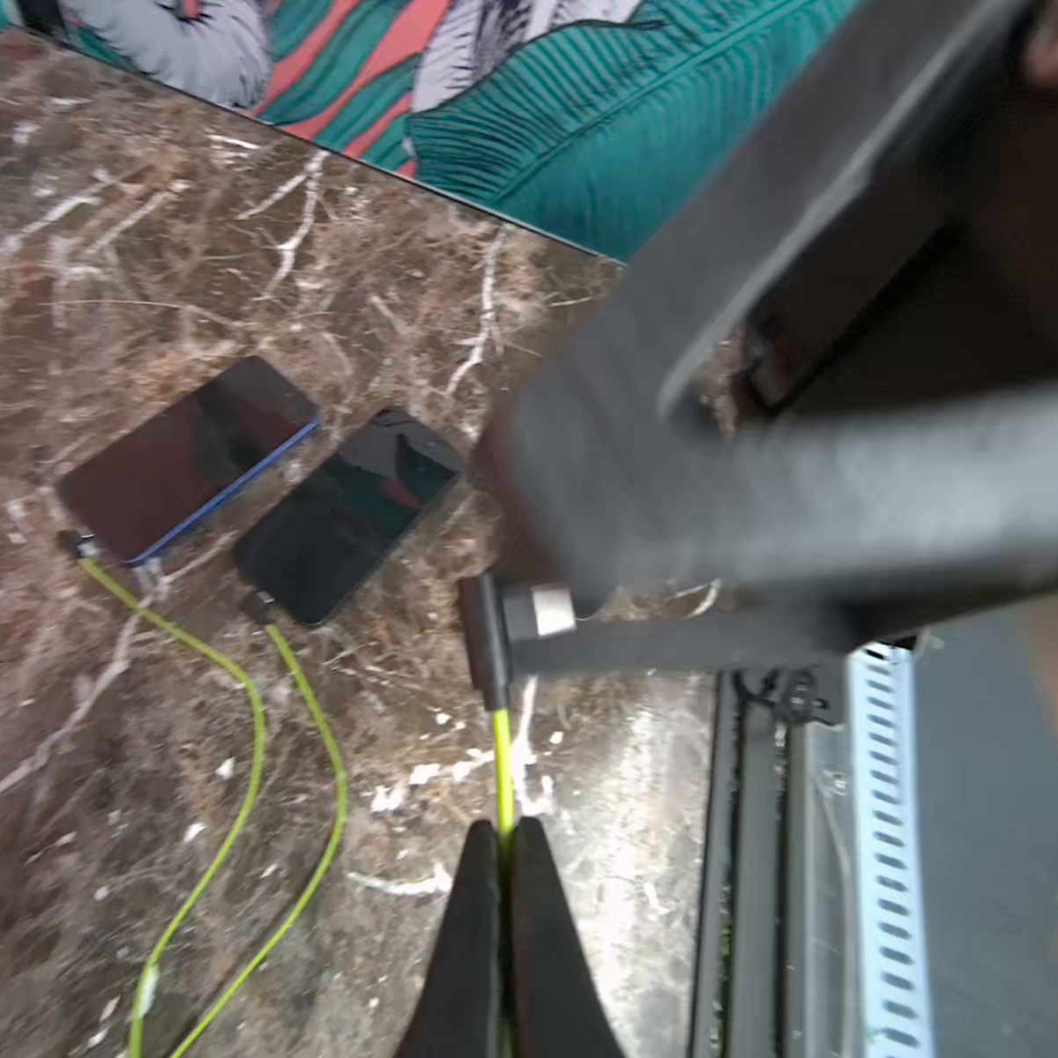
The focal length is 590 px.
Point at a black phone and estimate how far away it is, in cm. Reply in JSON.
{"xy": [341, 519], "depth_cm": 37.0}
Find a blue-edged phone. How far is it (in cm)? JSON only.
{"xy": [165, 475], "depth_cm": 35.8}
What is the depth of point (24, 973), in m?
0.250
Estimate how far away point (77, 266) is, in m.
0.425
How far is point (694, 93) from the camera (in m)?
0.488
